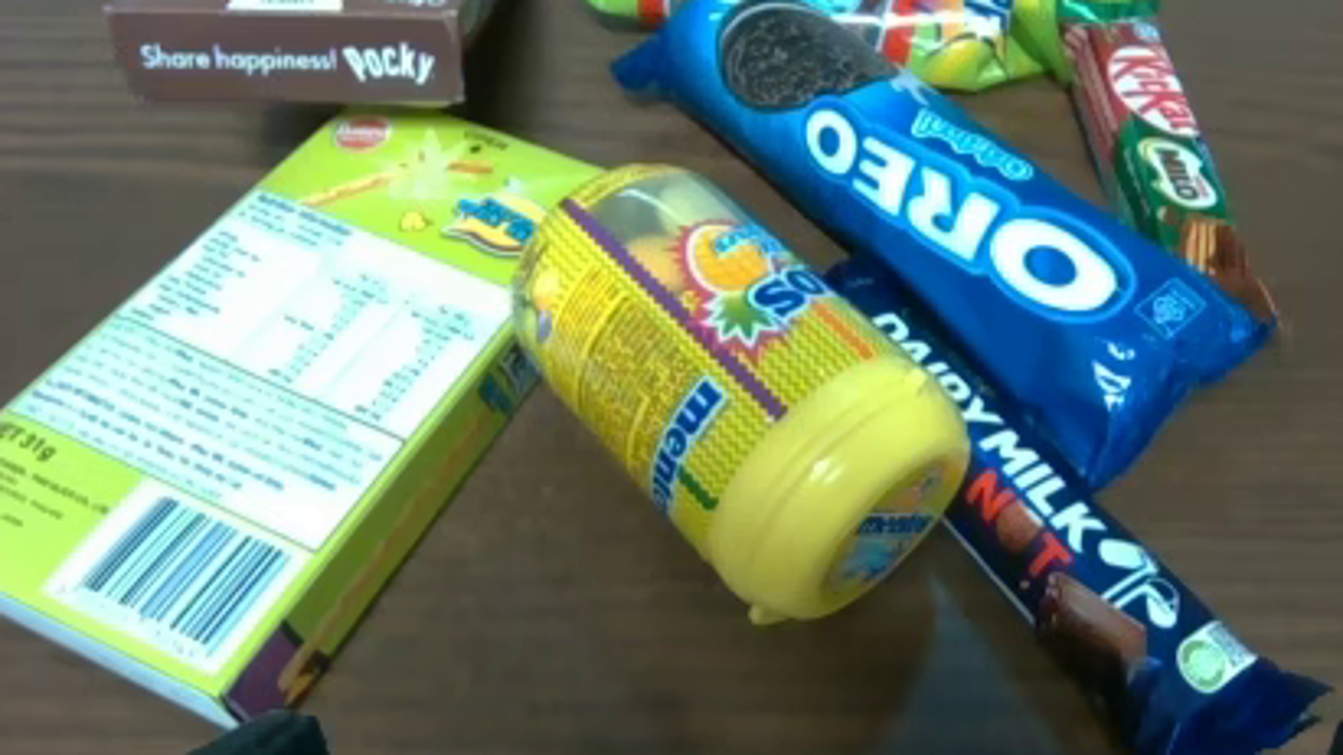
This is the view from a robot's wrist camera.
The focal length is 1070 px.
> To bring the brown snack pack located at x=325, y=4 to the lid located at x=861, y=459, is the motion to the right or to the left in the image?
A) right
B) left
A
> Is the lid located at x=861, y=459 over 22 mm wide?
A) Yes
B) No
A
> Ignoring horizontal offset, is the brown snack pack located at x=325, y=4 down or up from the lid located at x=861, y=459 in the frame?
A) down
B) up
B
